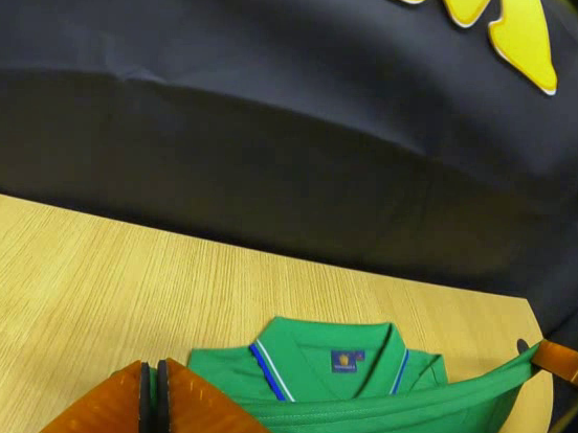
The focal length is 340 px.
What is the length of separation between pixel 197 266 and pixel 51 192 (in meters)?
0.194

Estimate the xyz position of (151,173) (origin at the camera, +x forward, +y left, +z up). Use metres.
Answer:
(0.302, 0.131, 0.049)

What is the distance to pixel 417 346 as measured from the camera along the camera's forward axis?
0.326 meters

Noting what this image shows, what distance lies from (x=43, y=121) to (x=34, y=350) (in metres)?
0.243

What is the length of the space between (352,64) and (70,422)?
0.317 m

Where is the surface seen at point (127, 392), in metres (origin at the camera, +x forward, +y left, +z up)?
(0.097, 0.053, -0.076)

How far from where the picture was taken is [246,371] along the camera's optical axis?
0.228 m

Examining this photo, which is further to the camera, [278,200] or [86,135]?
[278,200]

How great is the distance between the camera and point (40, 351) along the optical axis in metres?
0.169

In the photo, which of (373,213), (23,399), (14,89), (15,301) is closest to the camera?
(23,399)

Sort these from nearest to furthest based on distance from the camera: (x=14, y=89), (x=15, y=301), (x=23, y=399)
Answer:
(x=23, y=399) < (x=15, y=301) < (x=14, y=89)

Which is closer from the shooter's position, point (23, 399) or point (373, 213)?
point (23, 399)

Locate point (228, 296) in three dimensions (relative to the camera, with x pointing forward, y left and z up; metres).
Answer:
(0.294, 0.052, -0.083)

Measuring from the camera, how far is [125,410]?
86 mm

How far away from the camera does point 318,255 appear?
15.62 inches

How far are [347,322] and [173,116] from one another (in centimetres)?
27.4

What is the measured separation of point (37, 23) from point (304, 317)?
0.399 meters

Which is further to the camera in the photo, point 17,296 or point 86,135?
point 86,135

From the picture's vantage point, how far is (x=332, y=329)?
0.296 m

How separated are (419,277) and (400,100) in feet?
0.914

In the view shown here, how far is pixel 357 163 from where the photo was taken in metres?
0.314

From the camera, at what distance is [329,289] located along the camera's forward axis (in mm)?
354

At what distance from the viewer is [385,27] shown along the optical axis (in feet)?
0.804
